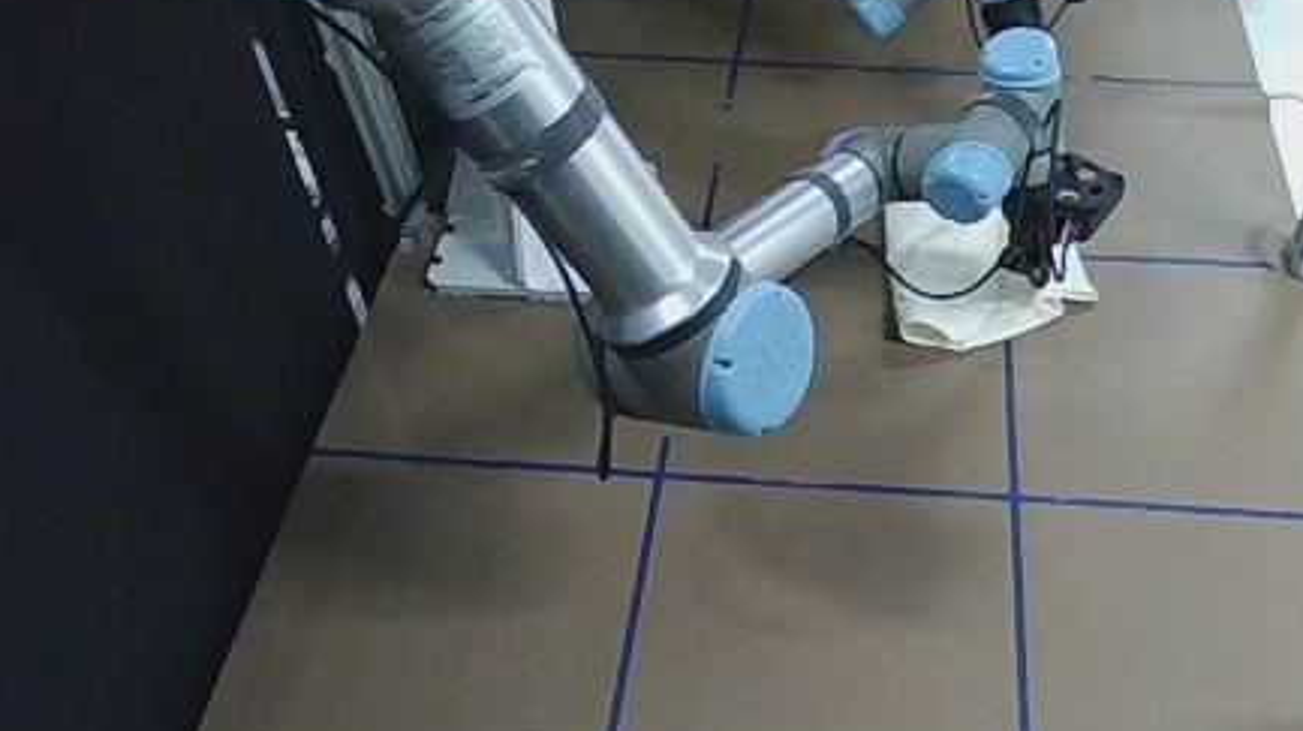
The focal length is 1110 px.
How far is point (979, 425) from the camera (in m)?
1.296
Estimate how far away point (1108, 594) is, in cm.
116.4
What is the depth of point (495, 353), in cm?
135.6
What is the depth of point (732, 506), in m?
1.225
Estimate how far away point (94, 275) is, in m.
0.933
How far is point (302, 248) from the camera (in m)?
1.303
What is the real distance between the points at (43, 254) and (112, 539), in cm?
25.5
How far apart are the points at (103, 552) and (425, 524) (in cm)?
30.9
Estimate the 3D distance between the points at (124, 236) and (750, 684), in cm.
69.1
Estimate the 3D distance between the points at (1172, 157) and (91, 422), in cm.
135.8
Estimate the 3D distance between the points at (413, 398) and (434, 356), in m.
0.072
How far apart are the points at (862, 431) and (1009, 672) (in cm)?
34.0
